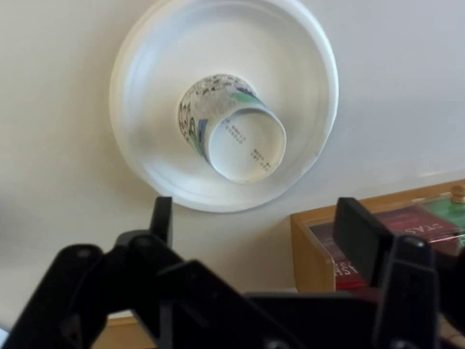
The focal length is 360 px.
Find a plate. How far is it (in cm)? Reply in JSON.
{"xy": [146, 92], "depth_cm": 35.0}
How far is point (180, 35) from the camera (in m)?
0.329
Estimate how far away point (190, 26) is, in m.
0.327
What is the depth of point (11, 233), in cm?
39.7
